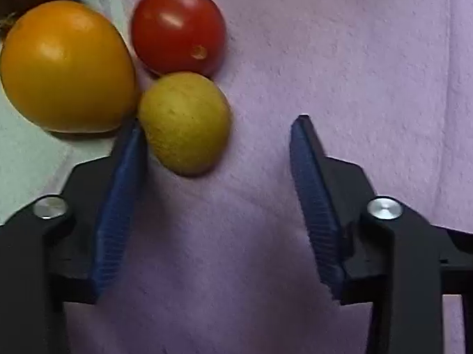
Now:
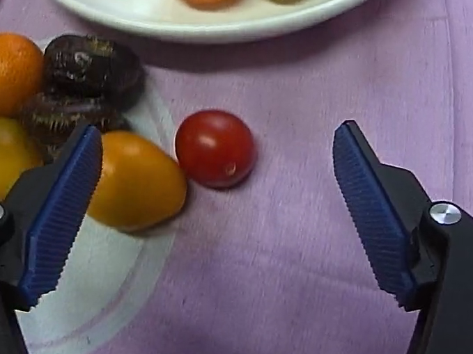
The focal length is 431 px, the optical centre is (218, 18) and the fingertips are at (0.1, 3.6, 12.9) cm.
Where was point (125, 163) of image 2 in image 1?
[65, 46]
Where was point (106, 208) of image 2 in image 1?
[30, 97]
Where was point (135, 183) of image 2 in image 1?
[71, 72]
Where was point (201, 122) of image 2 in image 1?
out of view
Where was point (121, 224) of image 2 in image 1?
[46, 122]
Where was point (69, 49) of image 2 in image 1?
out of view
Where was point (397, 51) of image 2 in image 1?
out of view
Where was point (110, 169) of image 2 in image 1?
[45, 51]
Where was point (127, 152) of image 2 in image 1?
[73, 26]
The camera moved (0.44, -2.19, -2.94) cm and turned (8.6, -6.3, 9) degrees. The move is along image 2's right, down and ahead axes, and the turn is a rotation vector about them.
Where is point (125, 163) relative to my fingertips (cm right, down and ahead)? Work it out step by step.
In image 1: (65, 46)
Lens distortion: too large to triangulate
Depth by eye ~ 13.9 cm
Right of the camera ~ -3.2 cm
Down from the camera ~ 5.0 cm
Offset = (right, down, depth) - fingertips = (-3.2, 5.0, 13.9) - (0.1, 3.6, 12.9) = (-3.3, 1.4, 1.0) cm
Would closing now pinch that exact spot? maybe
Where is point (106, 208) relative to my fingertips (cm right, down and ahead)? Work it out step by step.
In image 1: (30, 97)
Lens distortion: too large to triangulate
Depth by eye ~ 13.4 cm
Right of the camera ~ -3.9 cm
Down from the camera ~ 6.5 cm
Offset = (right, down, depth) - fingertips = (-3.9, 6.5, 13.4) - (0.1, 3.6, 12.9) = (-4.0, 2.9, 0.5) cm
Would closing now pinch that exact spot? no
